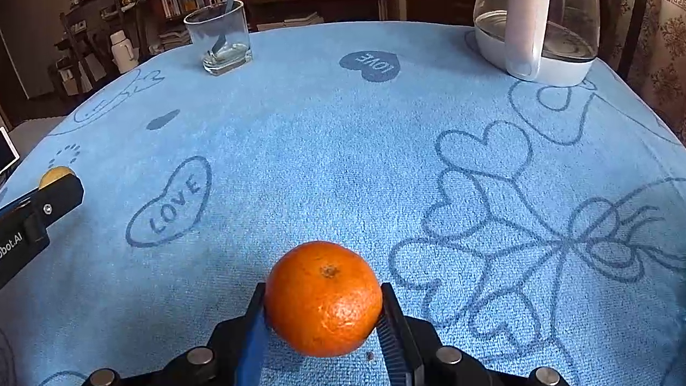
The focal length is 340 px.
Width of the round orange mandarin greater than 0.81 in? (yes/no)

yes

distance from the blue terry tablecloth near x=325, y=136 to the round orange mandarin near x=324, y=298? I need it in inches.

approximately 6.5 in

